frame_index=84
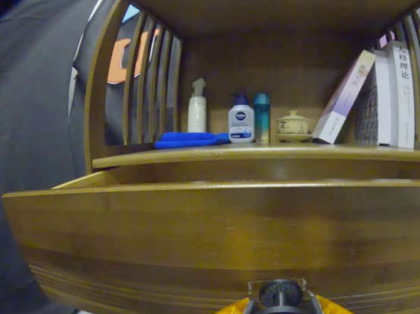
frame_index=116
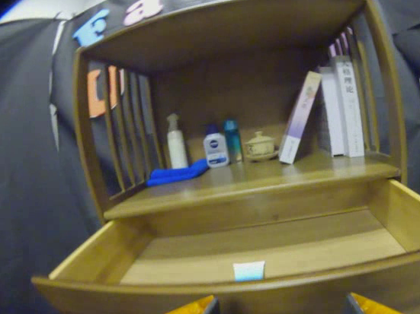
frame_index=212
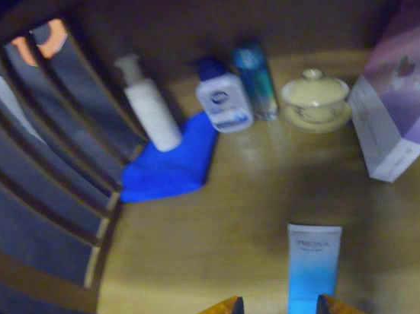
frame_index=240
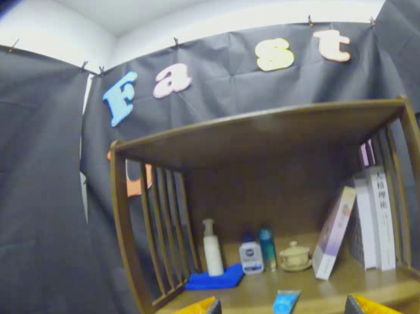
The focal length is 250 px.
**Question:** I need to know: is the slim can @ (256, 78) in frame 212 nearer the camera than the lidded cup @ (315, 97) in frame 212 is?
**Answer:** no

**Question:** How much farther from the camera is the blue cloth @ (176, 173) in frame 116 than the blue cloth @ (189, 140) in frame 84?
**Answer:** 3.8 inches

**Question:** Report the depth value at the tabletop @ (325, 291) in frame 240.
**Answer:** 14.6 inches

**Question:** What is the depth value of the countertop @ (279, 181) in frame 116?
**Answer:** 15.5 inches

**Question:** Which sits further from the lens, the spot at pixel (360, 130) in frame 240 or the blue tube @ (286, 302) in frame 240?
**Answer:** the spot at pixel (360, 130) in frame 240

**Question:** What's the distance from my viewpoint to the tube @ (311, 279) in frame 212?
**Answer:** 6.5 inches

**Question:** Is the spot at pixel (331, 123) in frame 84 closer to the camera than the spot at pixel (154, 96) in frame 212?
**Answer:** no

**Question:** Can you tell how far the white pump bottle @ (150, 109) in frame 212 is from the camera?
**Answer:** 13.5 inches

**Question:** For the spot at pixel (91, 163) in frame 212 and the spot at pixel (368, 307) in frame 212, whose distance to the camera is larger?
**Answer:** the spot at pixel (91, 163) in frame 212

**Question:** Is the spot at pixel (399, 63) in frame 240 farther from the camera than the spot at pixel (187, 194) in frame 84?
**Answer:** yes

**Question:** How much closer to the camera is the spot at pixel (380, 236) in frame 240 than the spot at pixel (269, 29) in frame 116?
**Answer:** 3.5 inches

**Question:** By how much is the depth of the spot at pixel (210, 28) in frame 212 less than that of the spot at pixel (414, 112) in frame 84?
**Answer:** 2.3 inches

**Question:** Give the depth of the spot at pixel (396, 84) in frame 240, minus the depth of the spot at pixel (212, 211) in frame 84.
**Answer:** 33.6 inches

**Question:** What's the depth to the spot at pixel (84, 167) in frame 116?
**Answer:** 16.3 inches

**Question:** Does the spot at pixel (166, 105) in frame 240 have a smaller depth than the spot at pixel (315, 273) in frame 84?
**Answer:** no

